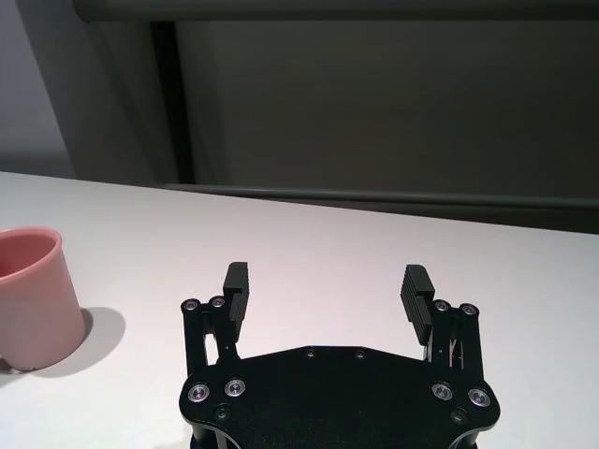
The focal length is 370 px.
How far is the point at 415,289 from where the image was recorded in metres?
0.156

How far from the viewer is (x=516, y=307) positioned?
30.9 cm

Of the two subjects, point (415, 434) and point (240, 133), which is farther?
point (240, 133)

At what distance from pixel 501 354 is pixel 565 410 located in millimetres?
48

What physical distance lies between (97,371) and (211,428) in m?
0.208

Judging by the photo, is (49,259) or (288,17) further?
(288,17)

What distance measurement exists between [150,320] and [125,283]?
6.0 cm

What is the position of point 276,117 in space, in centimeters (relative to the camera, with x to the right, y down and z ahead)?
(-6.0, -26.7, 88.6)

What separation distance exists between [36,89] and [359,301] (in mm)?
576

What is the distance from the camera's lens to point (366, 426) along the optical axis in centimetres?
9.3

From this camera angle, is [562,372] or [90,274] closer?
[562,372]

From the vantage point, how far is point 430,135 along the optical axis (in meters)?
0.867

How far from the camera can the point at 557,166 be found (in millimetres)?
871

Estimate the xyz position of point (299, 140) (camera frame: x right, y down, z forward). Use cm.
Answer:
(-0.4, -21.6, 91.0)

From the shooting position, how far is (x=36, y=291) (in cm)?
23.1

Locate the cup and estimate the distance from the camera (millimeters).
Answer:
(28, 299), 230 millimeters

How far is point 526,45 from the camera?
75.3 centimetres

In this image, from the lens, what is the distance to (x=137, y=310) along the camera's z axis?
1.017 feet
